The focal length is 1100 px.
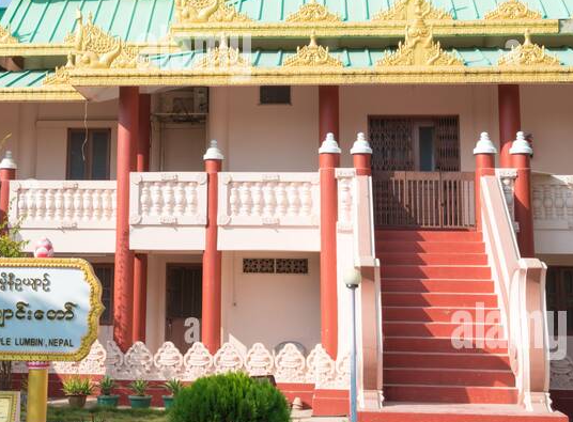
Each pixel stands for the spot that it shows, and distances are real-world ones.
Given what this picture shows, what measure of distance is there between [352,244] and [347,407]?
2743mm

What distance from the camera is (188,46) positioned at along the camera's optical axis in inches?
758

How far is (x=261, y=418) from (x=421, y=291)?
6.82 meters

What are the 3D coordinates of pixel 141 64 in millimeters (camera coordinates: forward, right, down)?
(17593, -2344, -2369)

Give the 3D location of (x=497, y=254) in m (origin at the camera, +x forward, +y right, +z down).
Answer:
(15.52, 2.88, 0.58)

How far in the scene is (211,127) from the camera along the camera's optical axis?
63.0 feet

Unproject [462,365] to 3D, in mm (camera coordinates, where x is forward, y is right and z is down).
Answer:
(14701, 2249, 1976)

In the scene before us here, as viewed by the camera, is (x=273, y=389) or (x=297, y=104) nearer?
(x=273, y=389)

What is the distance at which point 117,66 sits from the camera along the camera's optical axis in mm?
17578

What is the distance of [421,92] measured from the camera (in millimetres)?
19313

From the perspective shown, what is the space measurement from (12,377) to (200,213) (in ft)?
12.7

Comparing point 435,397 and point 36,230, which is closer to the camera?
point 435,397

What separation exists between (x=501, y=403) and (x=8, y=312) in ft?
20.4

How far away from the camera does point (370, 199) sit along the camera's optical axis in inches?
631

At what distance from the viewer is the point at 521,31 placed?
18550 mm

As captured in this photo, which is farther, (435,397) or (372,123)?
(372,123)

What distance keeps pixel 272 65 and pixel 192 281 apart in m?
4.41

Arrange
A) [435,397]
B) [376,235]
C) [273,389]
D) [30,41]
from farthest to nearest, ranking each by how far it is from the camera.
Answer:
1. [30,41]
2. [376,235]
3. [435,397]
4. [273,389]

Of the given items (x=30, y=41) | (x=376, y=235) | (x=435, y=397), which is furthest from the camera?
(x=30, y=41)

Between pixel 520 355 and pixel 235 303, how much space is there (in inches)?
241

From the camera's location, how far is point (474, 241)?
55.0 feet

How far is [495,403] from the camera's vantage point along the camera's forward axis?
14.2 m

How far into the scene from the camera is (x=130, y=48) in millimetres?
17798
